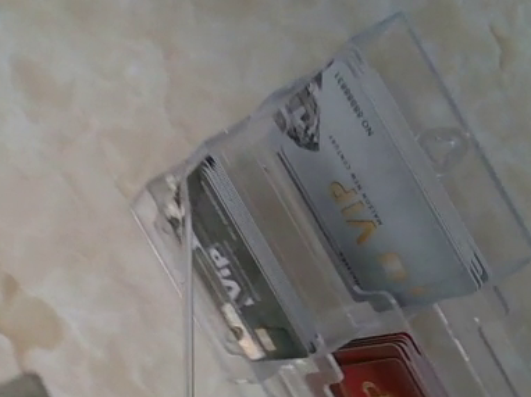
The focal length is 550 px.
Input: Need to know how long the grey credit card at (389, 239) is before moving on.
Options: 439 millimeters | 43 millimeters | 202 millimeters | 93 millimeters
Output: 93 millimeters
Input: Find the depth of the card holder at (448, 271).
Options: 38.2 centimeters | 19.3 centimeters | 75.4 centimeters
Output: 19.3 centimeters
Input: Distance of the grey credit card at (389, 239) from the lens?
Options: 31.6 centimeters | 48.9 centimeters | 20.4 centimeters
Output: 20.4 centimeters
